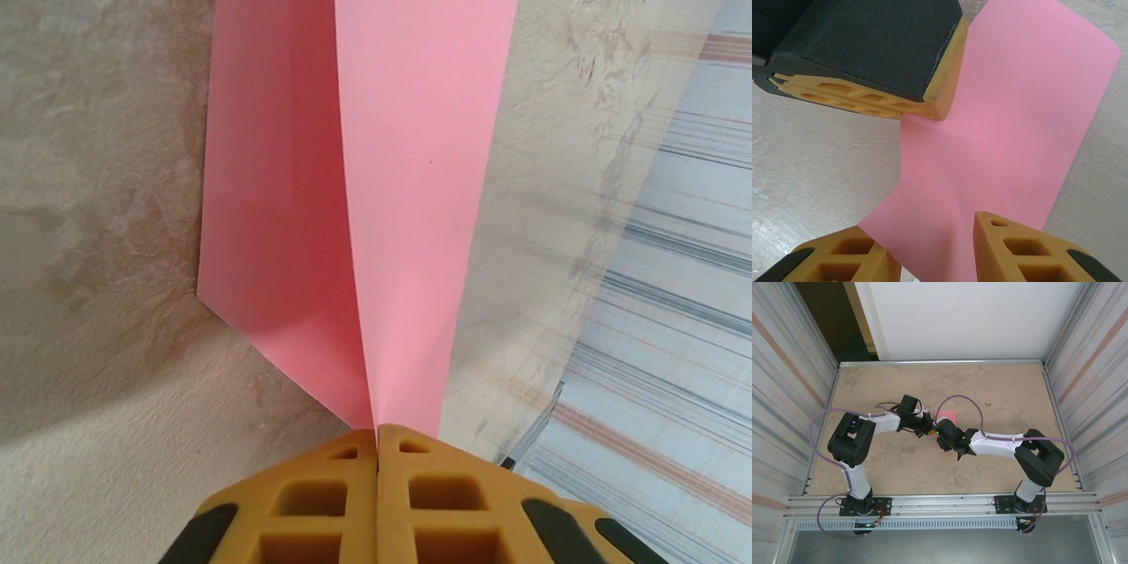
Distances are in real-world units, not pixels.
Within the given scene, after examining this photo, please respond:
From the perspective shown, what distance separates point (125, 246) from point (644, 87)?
0.392 meters

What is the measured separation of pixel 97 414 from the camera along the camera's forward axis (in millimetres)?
85

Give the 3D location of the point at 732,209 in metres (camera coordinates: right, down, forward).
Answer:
(0.424, -0.081, 0.531)

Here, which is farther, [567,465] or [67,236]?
[567,465]

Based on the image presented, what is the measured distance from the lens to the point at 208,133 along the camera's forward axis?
80 mm

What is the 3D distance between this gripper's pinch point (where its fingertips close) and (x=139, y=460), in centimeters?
5.1

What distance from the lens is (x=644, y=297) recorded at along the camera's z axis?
1.987 ft

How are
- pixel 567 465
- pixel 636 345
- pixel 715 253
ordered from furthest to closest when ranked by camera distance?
pixel 567 465
pixel 636 345
pixel 715 253

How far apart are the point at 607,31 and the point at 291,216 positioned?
22.7 cm

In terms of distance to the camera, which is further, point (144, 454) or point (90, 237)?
point (144, 454)

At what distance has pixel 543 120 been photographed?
8.11 inches

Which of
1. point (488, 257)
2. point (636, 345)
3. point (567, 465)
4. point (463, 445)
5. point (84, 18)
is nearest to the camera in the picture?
point (84, 18)

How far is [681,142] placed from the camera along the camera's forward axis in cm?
54.6

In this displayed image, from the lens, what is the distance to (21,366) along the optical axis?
0.071 metres

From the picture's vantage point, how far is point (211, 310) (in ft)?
0.320

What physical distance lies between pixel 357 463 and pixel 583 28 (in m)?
0.212

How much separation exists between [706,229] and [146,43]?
654mm

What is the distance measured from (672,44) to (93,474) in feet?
1.501

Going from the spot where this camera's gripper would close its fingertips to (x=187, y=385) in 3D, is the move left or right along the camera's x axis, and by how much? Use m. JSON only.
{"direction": "left", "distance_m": 0.041}

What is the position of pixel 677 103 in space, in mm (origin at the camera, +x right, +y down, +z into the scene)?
(345, -197, 511)

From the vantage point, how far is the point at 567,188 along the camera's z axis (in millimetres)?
282

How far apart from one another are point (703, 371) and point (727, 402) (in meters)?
0.045

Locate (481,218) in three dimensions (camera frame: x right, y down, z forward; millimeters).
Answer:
(47, -25, 194)

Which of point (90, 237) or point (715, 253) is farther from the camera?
point (715, 253)

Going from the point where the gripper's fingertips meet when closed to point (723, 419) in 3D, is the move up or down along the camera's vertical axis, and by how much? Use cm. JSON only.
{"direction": "down", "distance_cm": 14.5}

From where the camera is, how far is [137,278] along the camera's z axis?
0.266ft

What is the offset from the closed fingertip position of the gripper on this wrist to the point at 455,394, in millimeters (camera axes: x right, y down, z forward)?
(48, 32, 172)
